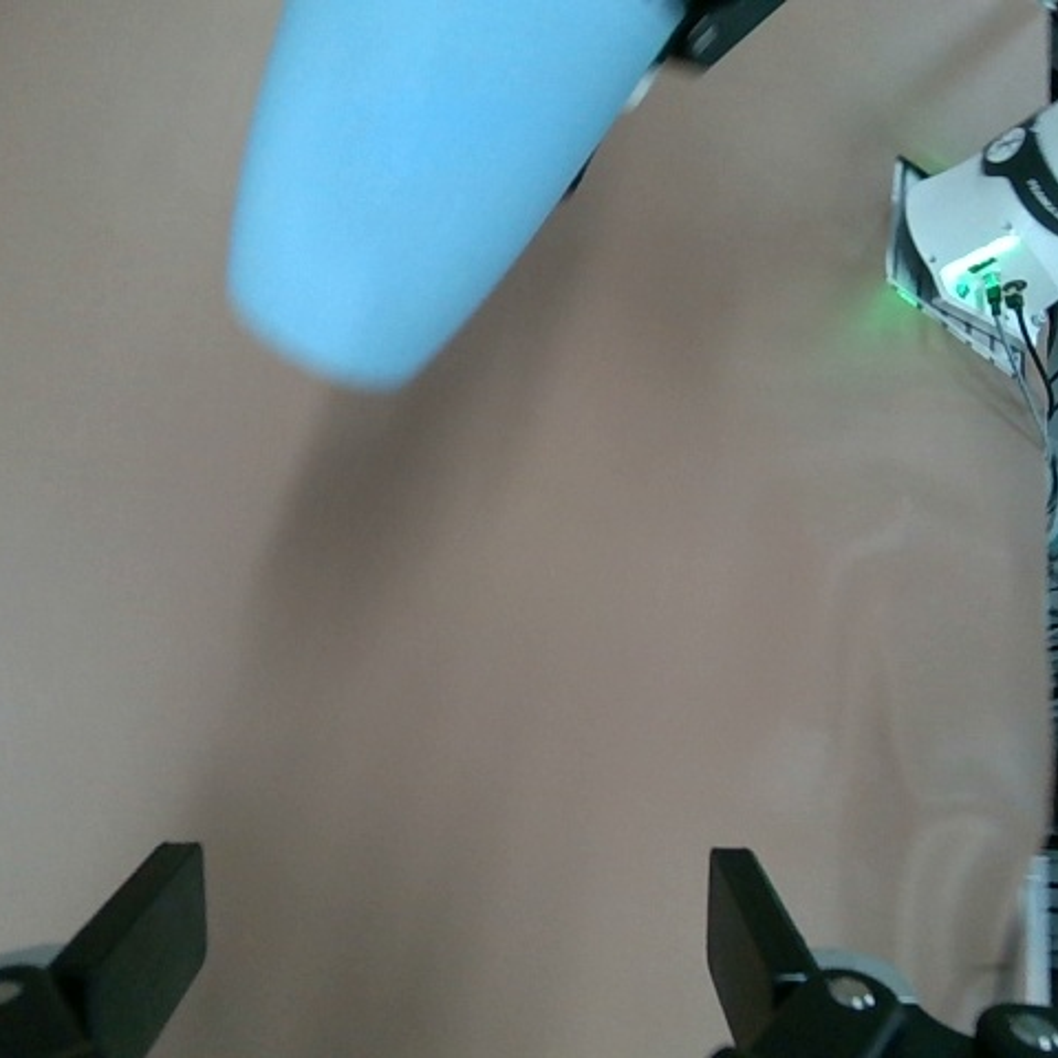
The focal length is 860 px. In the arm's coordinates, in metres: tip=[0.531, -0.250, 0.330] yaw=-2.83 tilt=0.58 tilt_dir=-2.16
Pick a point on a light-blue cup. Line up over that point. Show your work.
Light-blue cup: at (422, 131)
Spot straight below the gripper: (210, 806)
Error right in the image ≈ -0.016 m (measured in the arm's xy plane; from this camera angle, the point appears right of the landing spot)
Error up in the image ≈ 0.148 m
Image right, in the arm's axes = (cos(yaw), sin(yaw)) = (cos(-2.83), sin(-2.83)) = (-0.952, -0.307)
Image up, in the arm's axes = (-sin(yaw), cos(yaw)) = (0.307, -0.952)
Move = error right × image right + error up × image up = -0.016 × (-0.952, -0.307) + 0.148 × (0.307, -0.952) = (0.061, -0.136) m
Target = tip + move = (0.531, -0.250) + (0.061, -0.136) = (0.592, -0.386) m
Length of the move = √(0.061² + (-0.136)²) = 0.149 m
Lined up before the move (within 0.02 m)? 0.149 ≥ 0.02, so no
